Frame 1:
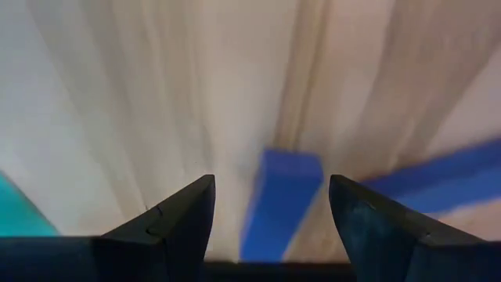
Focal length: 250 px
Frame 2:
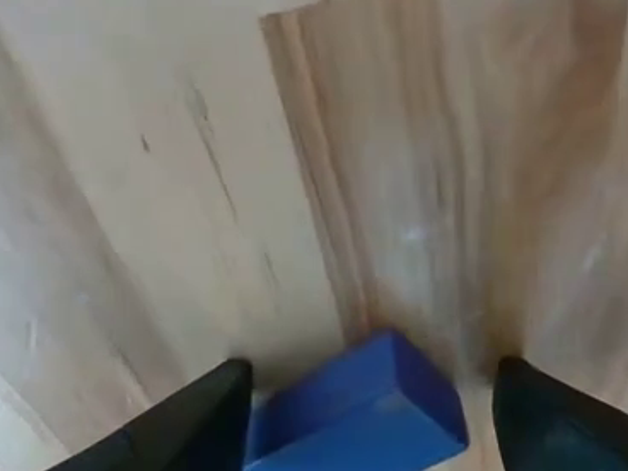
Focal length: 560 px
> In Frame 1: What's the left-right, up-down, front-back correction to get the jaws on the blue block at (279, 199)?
right by 3 millimetres; down by 11 millimetres; forward by 8 millimetres
